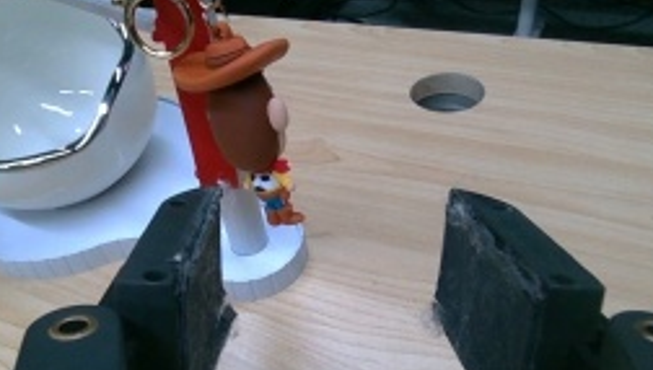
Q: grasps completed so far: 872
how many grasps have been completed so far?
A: 872 grasps
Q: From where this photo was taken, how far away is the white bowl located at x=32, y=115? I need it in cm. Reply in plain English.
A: It's about 35.1cm away.
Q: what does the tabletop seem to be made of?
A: light wood
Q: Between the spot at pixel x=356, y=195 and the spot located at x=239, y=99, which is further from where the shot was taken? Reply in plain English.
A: The spot at pixel x=356, y=195 lies farther out.
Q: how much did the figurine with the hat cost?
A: i can't tell its price from the photo.
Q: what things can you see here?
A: there's a figurine in an orange hat hanging with a red strap and a gold ring, a shiny white bowl, white bases, a wooden table with a round hole, and two black gripper fingers.
